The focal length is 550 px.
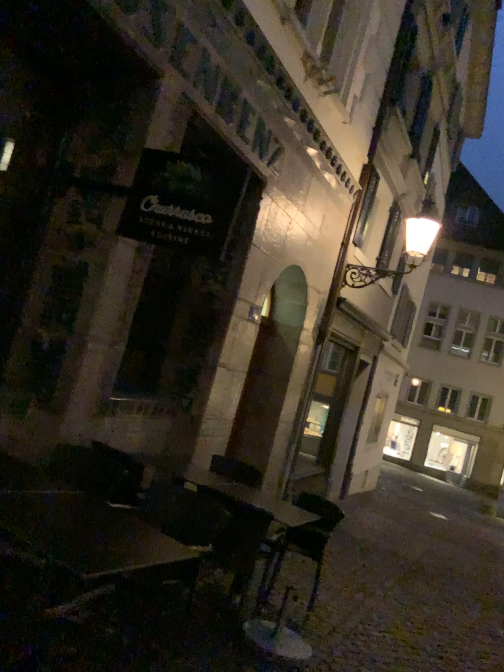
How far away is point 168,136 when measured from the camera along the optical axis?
3920 millimetres

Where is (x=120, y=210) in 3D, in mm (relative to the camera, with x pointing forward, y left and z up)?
(3564, 839, 764)

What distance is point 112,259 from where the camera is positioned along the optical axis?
3.73m

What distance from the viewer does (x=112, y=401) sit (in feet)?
14.7

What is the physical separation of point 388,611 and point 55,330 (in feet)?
11.6

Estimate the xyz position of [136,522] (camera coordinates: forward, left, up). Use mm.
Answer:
(2361, 488, -825)

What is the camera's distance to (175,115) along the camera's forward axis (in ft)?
13.1

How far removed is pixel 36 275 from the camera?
3787 millimetres

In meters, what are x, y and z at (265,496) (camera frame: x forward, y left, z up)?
(4.23, -0.11, -1.28)

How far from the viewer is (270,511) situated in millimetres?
3859

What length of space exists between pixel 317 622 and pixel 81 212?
11.0ft

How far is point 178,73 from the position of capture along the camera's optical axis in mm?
3955

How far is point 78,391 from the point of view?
3.76 meters

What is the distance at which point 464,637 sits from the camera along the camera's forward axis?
453 cm

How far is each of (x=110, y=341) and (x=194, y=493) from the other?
1310mm
